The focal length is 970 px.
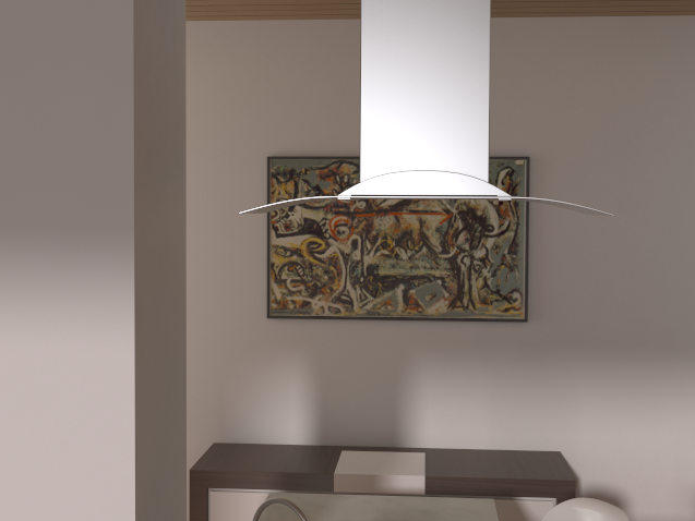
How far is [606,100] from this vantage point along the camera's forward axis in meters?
4.62

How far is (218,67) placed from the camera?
4765mm

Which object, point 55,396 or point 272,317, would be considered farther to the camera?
point 272,317

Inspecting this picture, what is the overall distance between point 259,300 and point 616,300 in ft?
5.73

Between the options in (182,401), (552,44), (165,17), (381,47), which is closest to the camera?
(381,47)

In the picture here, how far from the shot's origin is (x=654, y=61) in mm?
4595

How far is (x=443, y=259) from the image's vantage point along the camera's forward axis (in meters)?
4.71

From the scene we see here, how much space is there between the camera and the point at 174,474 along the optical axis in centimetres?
216

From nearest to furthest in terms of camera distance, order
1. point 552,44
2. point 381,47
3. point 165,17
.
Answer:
point 381,47
point 165,17
point 552,44

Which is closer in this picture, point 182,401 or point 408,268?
point 182,401

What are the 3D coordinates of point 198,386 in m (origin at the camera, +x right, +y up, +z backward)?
(-0.75, -0.63, -4.87)

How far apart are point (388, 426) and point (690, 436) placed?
1452 mm

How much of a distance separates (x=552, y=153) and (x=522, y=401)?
1.22 m

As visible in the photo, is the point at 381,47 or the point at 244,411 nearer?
the point at 381,47

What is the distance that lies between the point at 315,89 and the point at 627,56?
1507 millimetres

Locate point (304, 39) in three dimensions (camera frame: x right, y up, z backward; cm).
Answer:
(-21, 108, -472)

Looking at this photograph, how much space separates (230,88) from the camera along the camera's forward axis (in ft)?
15.6

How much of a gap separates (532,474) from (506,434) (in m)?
0.48

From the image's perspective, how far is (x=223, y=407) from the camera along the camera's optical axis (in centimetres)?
486

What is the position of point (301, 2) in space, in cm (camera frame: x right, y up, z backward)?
(-21, 116, -432)

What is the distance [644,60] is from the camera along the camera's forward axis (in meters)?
4.60

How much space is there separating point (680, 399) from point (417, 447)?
1290 mm

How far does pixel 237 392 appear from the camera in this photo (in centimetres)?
485
